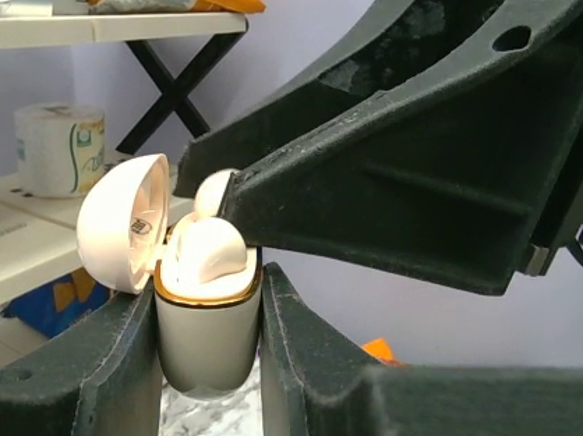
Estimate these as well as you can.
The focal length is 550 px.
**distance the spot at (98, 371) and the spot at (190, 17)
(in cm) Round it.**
53 centimeters

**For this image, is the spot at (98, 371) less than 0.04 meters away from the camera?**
no

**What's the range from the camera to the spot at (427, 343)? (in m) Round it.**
0.78 meters

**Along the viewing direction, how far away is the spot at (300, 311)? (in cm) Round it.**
11 centimeters

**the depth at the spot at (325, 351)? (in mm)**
87 millimeters

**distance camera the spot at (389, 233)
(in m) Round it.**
0.14 meters

